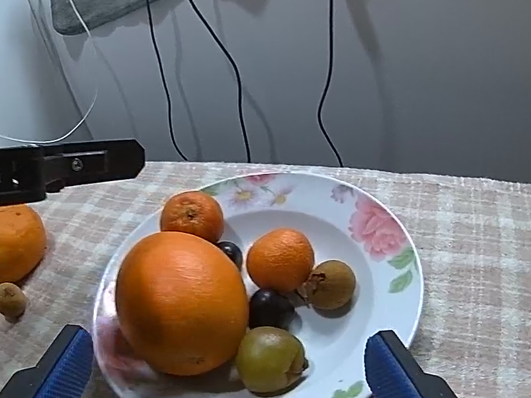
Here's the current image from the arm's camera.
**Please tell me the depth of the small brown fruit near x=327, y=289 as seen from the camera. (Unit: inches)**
7.7 in from the camera.

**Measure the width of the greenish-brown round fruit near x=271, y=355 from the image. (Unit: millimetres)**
Close to 31 mm.

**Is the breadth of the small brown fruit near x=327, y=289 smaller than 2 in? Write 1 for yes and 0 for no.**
1

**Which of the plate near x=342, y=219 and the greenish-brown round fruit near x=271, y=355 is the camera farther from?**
It would be the plate.

